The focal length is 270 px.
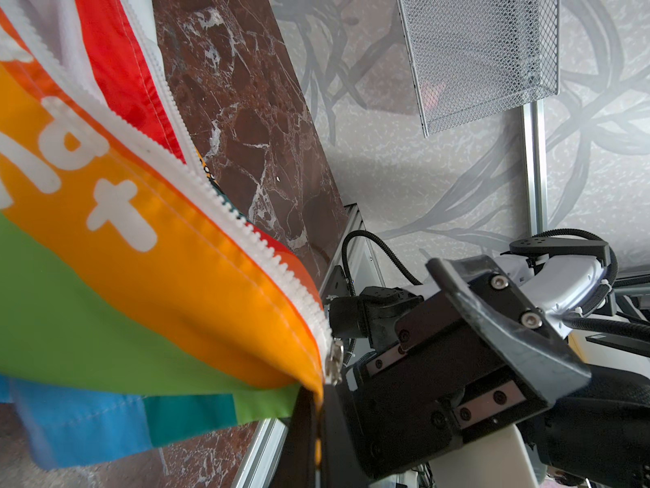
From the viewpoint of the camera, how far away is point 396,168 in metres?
0.625

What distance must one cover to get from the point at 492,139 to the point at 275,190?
17.35 inches

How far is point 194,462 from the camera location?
230mm

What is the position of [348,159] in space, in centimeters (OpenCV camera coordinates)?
(5.5, -18.7, 64.6)

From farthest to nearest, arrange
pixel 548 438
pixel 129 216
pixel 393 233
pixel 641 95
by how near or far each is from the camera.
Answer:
1. pixel 393 233
2. pixel 641 95
3. pixel 548 438
4. pixel 129 216

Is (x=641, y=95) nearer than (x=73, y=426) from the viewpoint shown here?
No

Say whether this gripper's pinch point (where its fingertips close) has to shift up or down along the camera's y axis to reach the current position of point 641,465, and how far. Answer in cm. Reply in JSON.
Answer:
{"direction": "down", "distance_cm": 5.8}

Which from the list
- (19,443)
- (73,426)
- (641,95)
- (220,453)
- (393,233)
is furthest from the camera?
(393,233)

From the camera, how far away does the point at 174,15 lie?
0.923 feet

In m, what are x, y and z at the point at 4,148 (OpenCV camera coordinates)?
(-0.095, -0.026, 0.078)

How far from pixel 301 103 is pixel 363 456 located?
1.684 feet

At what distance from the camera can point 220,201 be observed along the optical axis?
8.7 centimetres

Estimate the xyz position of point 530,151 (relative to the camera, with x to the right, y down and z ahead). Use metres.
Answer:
(0.381, -0.160, 0.515)

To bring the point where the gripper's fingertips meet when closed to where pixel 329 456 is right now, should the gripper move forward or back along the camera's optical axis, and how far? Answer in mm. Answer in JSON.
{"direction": "back", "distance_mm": 30}

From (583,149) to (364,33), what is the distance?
44.9 centimetres

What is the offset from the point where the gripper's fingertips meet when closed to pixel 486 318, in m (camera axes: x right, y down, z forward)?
(0.061, -0.026, 0.005)

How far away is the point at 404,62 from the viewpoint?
20.38 inches

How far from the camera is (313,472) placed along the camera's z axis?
0.061 m

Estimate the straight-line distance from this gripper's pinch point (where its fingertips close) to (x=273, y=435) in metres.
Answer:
0.279

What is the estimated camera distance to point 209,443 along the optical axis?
0.245 m

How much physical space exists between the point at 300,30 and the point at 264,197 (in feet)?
1.232

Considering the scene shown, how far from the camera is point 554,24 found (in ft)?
1.289

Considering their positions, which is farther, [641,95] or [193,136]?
[641,95]

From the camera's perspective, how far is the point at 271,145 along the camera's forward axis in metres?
0.405

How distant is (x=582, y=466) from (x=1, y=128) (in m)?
0.305

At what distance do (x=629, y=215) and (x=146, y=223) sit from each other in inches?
31.13
